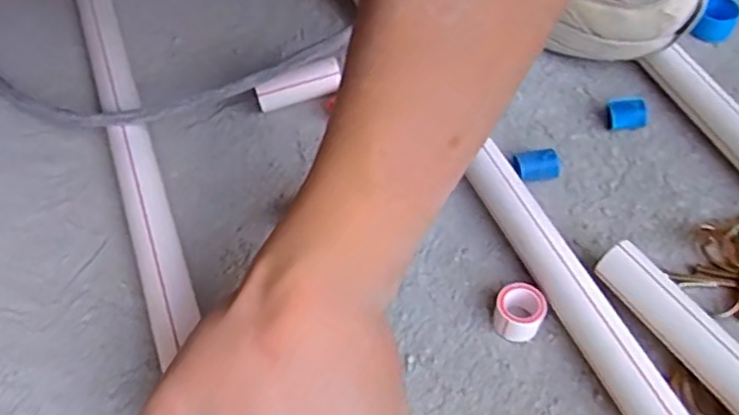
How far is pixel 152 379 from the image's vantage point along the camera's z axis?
0.35m

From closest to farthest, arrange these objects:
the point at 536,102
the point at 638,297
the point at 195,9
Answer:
1. the point at 638,297
2. the point at 536,102
3. the point at 195,9

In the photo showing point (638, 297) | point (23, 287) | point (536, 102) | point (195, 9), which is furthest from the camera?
point (195, 9)

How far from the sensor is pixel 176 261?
0.36 metres

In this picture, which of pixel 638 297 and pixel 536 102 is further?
pixel 536 102

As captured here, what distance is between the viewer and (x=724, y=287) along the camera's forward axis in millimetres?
355

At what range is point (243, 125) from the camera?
0.45 meters

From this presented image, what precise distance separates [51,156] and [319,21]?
21.6 centimetres

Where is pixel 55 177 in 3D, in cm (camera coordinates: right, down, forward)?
(-20.7, -1.9, 43.2)

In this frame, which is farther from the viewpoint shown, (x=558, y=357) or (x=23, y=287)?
(x=23, y=287)

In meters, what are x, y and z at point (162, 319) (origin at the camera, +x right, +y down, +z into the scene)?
(-0.106, 0.057, 0.336)

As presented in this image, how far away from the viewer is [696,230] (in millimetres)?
378

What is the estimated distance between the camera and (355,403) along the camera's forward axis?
26.5cm

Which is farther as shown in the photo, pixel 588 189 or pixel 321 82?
pixel 321 82

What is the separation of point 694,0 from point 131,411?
1.308 feet

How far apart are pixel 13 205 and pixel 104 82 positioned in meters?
0.10

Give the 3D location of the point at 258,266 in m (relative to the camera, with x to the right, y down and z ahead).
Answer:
(-0.043, 0.023, 0.254)

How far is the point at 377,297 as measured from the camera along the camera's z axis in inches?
10.30

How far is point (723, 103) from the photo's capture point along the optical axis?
0.39m

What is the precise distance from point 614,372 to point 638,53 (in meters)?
0.22

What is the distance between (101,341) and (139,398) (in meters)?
0.04

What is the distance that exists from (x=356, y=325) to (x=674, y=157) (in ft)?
0.86

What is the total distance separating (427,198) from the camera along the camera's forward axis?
245 mm
